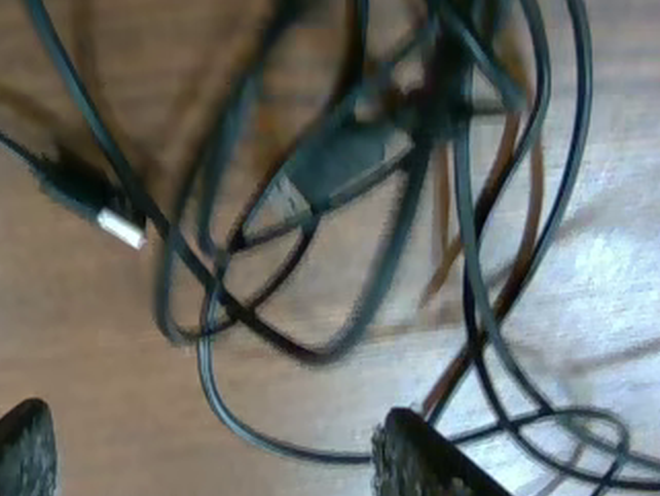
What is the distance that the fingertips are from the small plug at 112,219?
9 cm
